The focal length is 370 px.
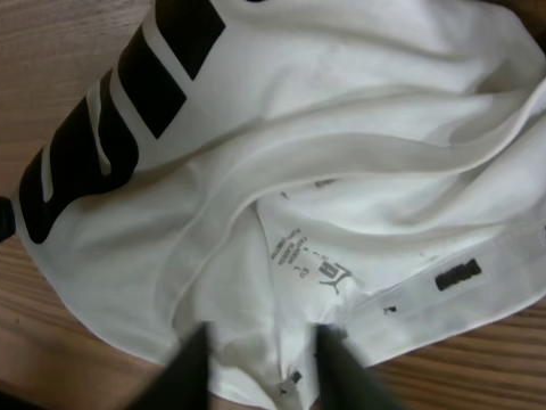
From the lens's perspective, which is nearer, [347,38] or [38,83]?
[347,38]

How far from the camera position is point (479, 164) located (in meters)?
0.101

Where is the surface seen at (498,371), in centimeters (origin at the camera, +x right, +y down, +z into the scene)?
(10.7, 7.9, 17.5)

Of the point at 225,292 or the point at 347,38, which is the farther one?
the point at 225,292

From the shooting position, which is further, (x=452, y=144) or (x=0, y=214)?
(x=0, y=214)

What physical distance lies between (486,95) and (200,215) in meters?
0.092

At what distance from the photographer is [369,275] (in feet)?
0.423

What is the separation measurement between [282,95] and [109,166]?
82 mm

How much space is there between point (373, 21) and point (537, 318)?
0.146 metres

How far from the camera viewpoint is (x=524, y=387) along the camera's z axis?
17.2 centimetres

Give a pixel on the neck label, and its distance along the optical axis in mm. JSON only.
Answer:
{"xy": [302, 256], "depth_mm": 134}

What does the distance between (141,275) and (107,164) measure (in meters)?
0.047

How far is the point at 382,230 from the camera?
0.398 ft

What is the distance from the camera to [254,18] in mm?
103

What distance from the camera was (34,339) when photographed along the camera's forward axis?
33.0cm

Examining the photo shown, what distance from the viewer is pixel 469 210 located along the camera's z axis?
10.4 cm

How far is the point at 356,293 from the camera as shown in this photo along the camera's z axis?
0.134 m

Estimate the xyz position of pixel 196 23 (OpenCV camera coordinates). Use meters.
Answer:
(-0.023, -0.056, 0.112)
